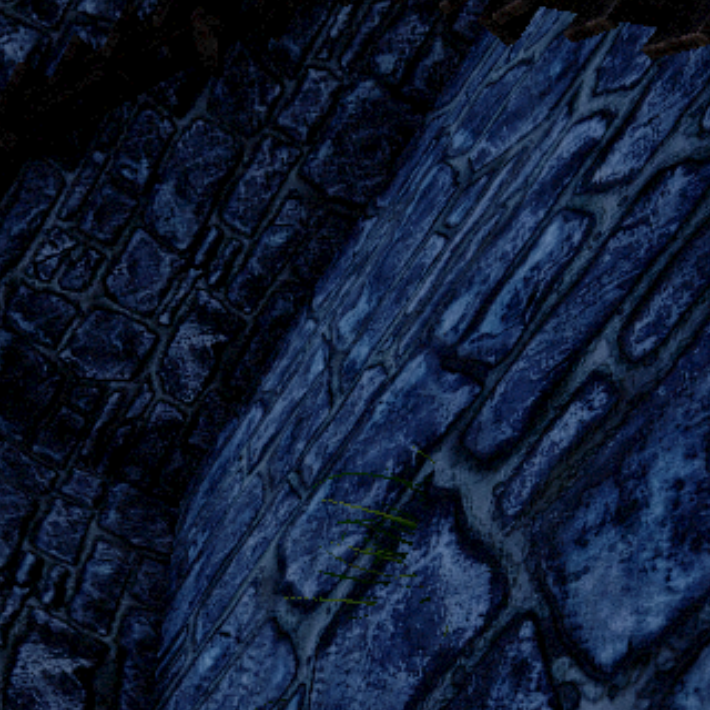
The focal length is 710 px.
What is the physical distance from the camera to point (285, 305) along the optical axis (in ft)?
23.8

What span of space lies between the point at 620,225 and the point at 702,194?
1.18ft

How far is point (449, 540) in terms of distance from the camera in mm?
2535

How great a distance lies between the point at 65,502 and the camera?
19.4 ft

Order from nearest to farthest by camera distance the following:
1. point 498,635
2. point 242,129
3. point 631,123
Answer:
point 498,635
point 631,123
point 242,129

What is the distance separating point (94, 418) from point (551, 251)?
213 inches

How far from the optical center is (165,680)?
14.4 ft

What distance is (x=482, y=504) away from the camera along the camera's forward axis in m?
2.49

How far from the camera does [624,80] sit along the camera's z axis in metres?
3.53

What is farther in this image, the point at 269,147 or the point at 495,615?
the point at 269,147

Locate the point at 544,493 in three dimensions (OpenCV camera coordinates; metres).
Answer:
(0.58, 0.44, 2.24)

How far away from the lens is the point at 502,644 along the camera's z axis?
1992 millimetres

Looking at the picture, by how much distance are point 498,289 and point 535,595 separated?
1721 millimetres

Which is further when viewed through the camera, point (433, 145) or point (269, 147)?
point (269, 147)

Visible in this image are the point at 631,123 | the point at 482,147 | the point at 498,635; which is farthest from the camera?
the point at 482,147

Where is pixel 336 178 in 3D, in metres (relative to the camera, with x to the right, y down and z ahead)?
(-0.21, -1.65, 7.05)

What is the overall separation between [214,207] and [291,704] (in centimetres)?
510

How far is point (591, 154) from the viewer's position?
3388 mm

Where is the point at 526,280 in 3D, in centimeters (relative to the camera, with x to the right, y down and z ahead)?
(73, -30, 321)

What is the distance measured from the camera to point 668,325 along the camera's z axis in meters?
2.22

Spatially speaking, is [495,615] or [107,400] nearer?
[495,615]

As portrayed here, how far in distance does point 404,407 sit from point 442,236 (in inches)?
56.7

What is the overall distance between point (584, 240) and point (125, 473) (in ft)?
18.0
